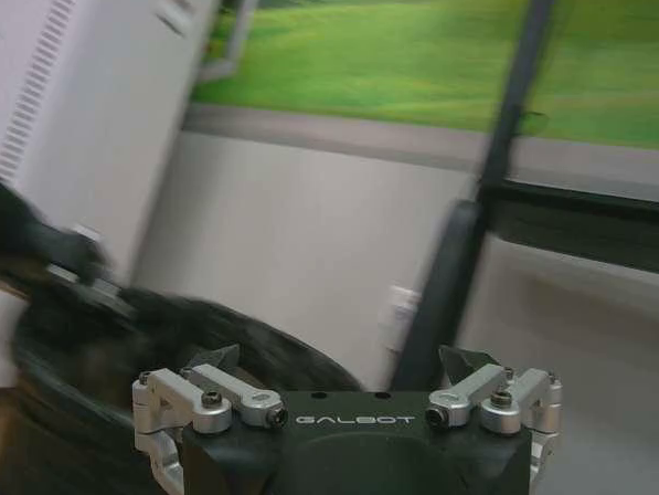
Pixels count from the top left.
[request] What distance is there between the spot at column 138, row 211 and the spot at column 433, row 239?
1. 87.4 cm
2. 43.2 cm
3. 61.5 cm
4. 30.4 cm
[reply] 3
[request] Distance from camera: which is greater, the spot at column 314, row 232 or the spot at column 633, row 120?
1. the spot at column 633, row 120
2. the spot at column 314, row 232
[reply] 2
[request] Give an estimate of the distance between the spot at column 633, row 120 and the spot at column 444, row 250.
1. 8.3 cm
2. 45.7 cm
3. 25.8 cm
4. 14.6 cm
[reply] 2
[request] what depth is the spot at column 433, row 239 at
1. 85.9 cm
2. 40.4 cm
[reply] 1
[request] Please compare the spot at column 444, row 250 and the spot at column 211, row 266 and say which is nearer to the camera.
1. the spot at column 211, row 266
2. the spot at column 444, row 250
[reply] 2
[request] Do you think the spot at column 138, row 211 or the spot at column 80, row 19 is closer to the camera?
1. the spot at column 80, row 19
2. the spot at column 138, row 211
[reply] 1
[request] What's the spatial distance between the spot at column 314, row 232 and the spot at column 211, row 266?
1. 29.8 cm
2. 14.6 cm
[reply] 1
